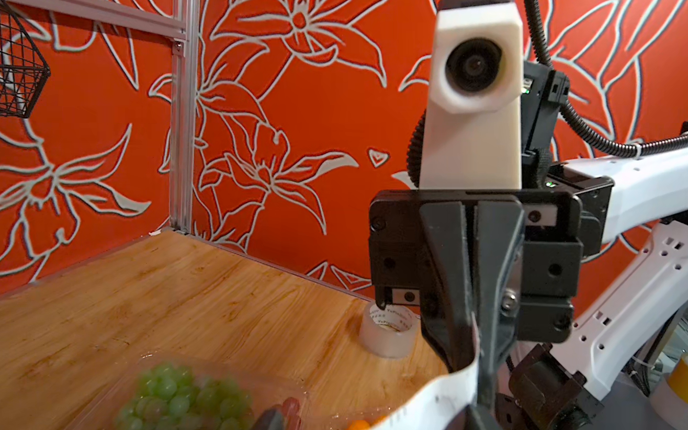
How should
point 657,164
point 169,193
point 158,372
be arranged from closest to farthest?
point 657,164, point 158,372, point 169,193

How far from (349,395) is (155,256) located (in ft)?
1.520

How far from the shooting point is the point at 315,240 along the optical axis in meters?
0.819

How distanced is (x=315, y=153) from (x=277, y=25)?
0.245m

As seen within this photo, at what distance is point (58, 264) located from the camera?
2.118 feet

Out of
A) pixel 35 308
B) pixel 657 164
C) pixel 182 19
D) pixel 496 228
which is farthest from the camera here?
pixel 182 19

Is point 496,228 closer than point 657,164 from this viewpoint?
Yes

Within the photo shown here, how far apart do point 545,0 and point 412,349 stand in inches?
23.10

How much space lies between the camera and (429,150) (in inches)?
6.76

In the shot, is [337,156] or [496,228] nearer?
[496,228]

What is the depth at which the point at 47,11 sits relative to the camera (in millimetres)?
539

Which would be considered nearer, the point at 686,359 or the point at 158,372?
the point at 158,372

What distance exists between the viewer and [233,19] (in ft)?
2.452

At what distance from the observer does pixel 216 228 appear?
2.920 ft

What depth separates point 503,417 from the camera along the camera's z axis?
469 mm

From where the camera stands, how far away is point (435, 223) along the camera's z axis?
0.148m

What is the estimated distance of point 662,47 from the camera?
0.526 meters

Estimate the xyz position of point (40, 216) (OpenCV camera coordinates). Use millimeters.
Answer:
(-481, 3, 601)

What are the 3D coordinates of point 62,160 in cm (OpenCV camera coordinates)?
(-45.6, -8.2, 61.4)

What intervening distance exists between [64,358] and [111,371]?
0.201 feet

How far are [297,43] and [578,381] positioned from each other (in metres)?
0.697

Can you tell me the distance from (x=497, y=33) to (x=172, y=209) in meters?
0.878

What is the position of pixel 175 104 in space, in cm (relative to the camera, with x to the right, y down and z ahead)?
(-36.2, -22.4, 80.3)
